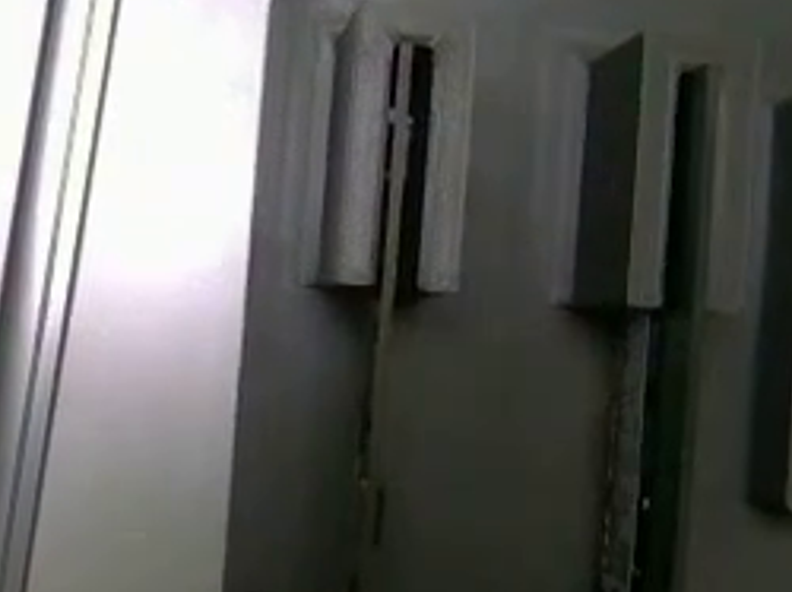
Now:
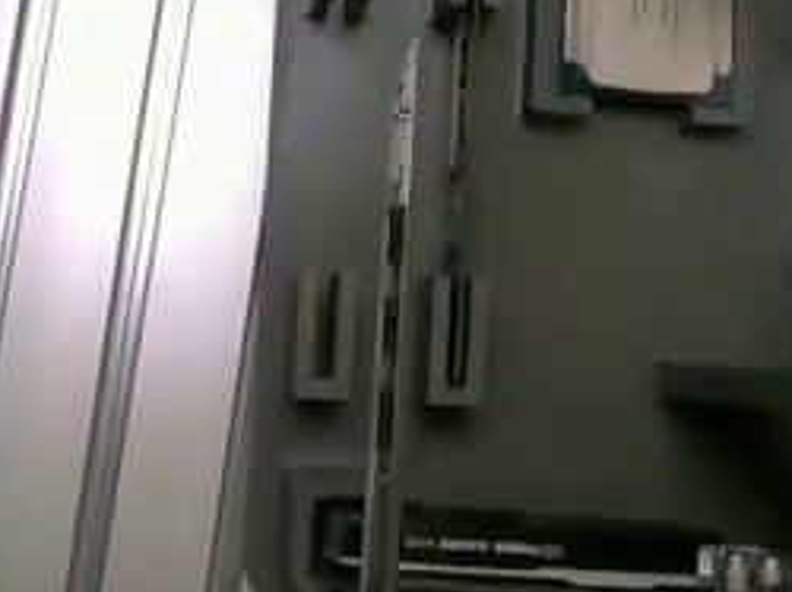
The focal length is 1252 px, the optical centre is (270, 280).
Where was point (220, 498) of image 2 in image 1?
out of view
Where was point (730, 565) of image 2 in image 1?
out of view
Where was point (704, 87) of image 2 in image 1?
out of view
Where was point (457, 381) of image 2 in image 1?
out of view
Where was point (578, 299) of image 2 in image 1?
out of view
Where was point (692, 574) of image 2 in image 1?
out of view
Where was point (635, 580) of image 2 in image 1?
out of view
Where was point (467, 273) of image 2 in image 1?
out of view
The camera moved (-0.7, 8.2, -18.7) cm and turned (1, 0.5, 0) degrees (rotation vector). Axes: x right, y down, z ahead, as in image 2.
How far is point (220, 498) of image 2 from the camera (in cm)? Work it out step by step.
Same point in image 1: out of view, so can't triangulate
Depth by eye ≈ 35.7 cm
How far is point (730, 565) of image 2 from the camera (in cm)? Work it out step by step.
Same point in image 1: out of view, so can't triangulate
Depth by eye ≈ 29.1 cm
